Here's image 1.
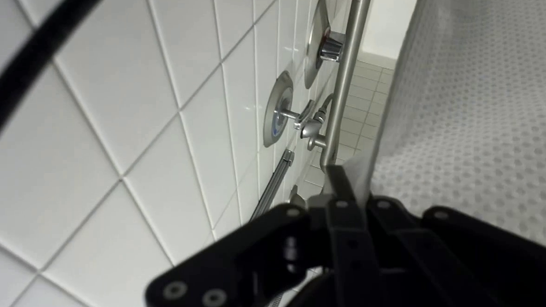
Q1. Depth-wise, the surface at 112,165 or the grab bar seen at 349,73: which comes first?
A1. surface at 112,165

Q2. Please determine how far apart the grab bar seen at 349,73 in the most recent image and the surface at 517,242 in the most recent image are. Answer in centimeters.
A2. 79.5

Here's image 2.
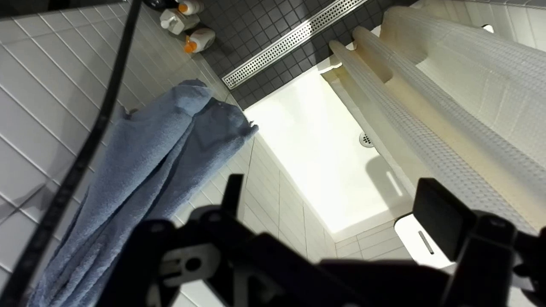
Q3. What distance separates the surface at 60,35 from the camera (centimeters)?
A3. 69.6

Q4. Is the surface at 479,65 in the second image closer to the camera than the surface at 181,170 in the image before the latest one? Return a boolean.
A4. false

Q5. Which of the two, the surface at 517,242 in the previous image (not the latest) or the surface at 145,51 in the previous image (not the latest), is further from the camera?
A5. surface at 145,51 in the previous image (not the latest)

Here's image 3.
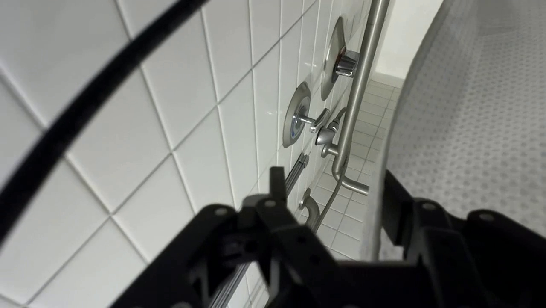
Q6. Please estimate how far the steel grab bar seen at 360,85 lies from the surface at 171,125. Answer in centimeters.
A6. 70.0

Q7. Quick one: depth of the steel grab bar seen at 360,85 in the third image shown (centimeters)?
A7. 87.9

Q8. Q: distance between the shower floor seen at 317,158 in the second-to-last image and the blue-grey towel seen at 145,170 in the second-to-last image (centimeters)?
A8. 123.5

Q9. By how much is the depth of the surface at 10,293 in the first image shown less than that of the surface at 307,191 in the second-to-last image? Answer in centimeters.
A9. 158.8

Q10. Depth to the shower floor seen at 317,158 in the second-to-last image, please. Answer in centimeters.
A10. 168.9

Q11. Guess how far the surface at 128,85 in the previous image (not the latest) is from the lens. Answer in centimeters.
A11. 84.2

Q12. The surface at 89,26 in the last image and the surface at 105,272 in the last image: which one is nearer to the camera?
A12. surface at 89,26 in the last image

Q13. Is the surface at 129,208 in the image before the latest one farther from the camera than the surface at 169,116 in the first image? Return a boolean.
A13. true

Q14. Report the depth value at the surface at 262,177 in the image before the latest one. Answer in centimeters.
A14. 136.4

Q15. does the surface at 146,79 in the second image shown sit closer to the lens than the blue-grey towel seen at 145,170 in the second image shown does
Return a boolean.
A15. false

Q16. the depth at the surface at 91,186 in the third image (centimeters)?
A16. 22.8

